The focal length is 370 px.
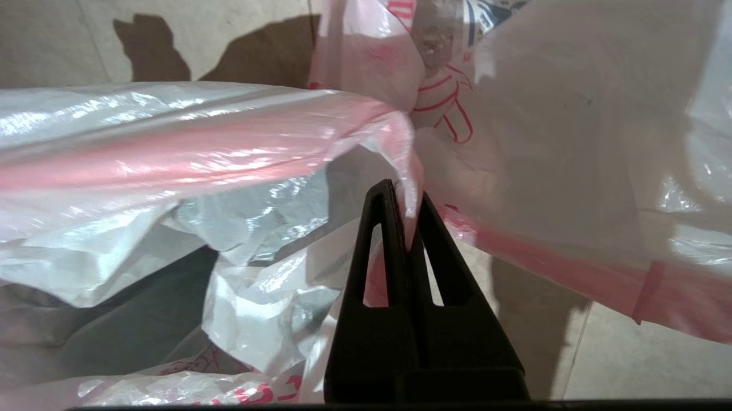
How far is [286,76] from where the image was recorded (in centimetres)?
37.1
